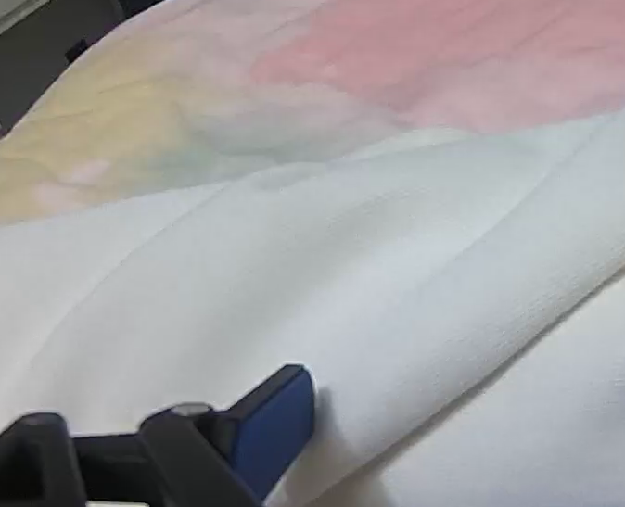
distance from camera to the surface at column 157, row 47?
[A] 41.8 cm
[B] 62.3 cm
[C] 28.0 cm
B

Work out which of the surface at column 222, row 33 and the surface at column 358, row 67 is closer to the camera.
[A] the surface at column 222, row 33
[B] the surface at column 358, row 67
B

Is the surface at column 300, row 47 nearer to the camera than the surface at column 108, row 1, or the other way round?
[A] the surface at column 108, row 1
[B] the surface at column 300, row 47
B

